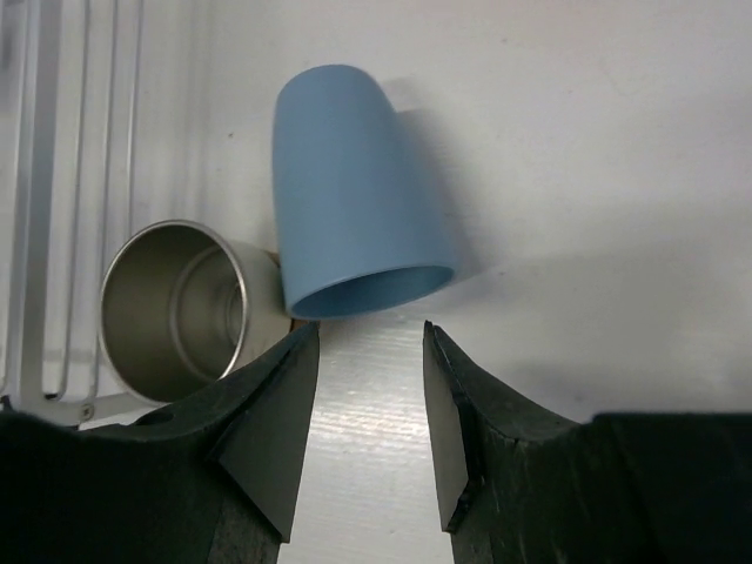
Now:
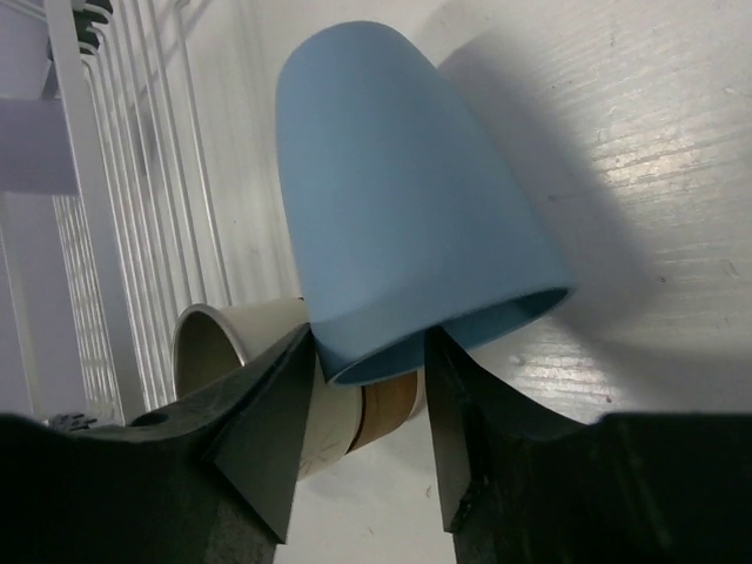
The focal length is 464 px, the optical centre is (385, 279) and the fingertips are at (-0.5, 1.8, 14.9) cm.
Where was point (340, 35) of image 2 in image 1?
[339, 75]
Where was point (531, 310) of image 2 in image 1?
[430, 285]
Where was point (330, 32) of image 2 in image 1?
[331, 69]
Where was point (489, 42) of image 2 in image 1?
[423, 114]
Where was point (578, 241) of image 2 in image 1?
[457, 244]
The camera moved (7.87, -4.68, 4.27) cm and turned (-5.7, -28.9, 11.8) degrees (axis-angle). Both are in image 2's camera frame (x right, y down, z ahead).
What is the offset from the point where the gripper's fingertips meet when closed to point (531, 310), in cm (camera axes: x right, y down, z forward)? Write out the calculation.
Match in image 1: (430, 285)
Lens distortion: small
Without the rotation = (430, 285) rotated by (5.7, 28.9, -11.8) degrees = (697, 195)
Disparity in x = 697 - 531 = 166 px
Pixels from centre = 697 - 385 = 312 px
Depth = (focal length * move right - pixels from centre * move ahead) / disparity = (464 * 7.87 - 312 * 4.27) / 166 = (3651.68 - 1332.24) / 166 = 2319.44 / 166 = 14.0 cm
Right of the camera = (x - centre x) * depth / focal length = (531 - 385) * 14.0 / 464 = 4.4 cm
Down from the camera = (y - centre y) * depth / focal length = (310 - 279) * 14.0 / 464 = 0.9 cm
From the fingertips = (right, down, depth) - fingertips = (4.4, 0.9, 14.0) - (-0.5, 1.8, 14.9) = (4.9, -0.9, -0.9) cm
Would the fingertips close on that exact spot? maybe
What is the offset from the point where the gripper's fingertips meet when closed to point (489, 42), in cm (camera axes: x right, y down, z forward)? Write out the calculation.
Match in image 1: (423, 114)
Lens distortion: small
Without the rotation = (423, 114) rotated by (5.7, 28.9, -11.8) degrees = (647, -9)
Disparity in x = 647 - 489 = 158 px
Pixels from centre = 647 - 385 = 262 px
Depth = (focal length * move right - pixels from centre * move ahead) / disparity = (464 * 7.87 - 262 * 4.27) / 158 = (3651.68 - 1118.74) / 158 = 2532.94 / 158 = 16.0 cm
Right of the camera = (x - centre x) * depth / focal length = (489 - 385) * 16.0 / 464 = 3.6 cm
Down from the camera = (y - centre y) * depth / focal length = (42 - 279) * 16.0 / 464 = -8.2 cm
From the fingertips = (right, down, depth) - fingertips = (3.6, -8.2, 16.0) - (-0.5, 1.8, 14.9) = (4.1, -10.0, 1.1) cm
Would the fingertips close on that exact spot? no
